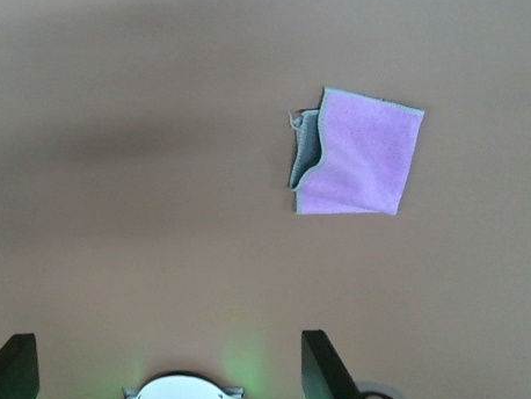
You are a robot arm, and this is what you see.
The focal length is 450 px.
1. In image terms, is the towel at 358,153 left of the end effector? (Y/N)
N.
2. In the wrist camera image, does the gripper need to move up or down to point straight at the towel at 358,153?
Up.
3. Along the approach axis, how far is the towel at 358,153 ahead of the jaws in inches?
About 13 inches.
